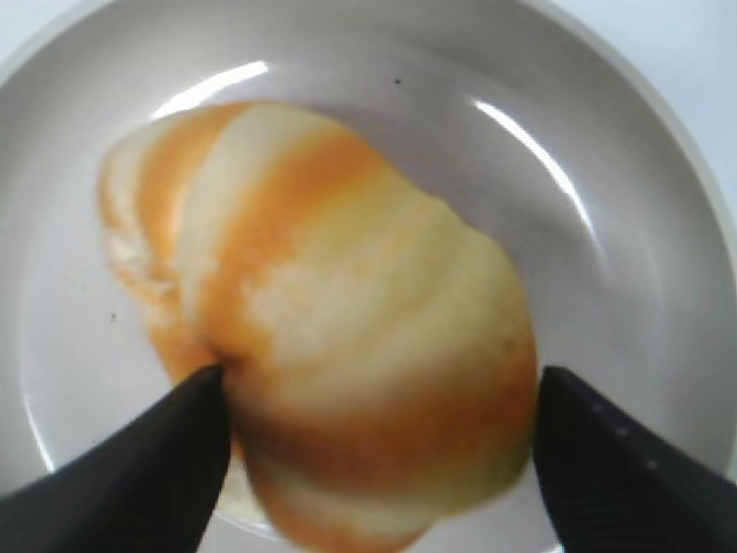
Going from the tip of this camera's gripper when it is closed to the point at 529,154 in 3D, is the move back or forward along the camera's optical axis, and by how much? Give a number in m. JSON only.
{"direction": "forward", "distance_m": 0.033}

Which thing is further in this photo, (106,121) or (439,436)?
(106,121)

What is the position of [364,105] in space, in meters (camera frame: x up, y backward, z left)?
(0.041, -0.151, 0.002)

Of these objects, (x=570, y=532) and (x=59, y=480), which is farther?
(x=570, y=532)

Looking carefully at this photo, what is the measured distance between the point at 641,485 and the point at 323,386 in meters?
0.05

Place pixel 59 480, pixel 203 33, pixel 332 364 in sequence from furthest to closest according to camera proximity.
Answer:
1. pixel 203 33
2. pixel 332 364
3. pixel 59 480

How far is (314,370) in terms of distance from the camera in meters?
0.10

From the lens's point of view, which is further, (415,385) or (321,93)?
(321,93)

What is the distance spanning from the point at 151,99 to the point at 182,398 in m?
0.09

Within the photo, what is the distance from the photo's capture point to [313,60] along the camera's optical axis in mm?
150

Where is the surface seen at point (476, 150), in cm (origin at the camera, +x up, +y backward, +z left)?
(3.0, -15.2, -2.8)

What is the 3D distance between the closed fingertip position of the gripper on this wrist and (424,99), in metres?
0.08

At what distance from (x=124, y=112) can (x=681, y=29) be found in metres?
0.15

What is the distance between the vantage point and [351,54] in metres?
0.15

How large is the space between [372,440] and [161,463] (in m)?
0.04

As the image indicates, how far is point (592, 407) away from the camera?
97mm

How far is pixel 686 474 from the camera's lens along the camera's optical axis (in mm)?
78

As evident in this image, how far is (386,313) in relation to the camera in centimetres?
10.0

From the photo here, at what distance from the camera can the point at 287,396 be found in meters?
0.10

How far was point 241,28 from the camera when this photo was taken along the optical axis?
14.6cm

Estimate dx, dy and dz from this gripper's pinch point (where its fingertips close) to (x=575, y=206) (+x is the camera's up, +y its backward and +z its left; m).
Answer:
(0.047, -0.034, -0.053)

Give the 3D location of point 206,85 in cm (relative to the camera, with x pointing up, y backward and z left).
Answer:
(4.7, -15.1, 4.4)

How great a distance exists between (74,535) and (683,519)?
70 millimetres

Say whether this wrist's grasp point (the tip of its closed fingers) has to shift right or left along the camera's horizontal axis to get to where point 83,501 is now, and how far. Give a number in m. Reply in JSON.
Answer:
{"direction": "left", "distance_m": 0.038}

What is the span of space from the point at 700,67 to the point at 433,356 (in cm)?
11.4

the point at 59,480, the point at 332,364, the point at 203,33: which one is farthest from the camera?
the point at 203,33

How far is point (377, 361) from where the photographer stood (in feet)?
0.33
